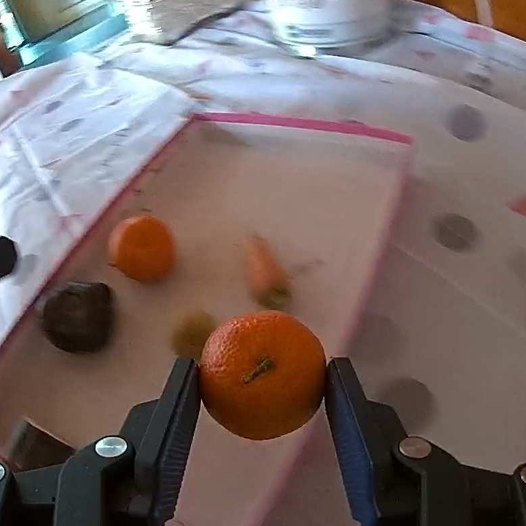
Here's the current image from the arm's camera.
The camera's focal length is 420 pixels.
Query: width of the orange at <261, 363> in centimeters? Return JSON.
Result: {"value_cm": 3.5}
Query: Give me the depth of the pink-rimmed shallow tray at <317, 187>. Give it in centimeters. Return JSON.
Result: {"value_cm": 28.4}
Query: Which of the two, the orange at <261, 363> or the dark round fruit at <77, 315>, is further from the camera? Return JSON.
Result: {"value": "dark round fruit"}
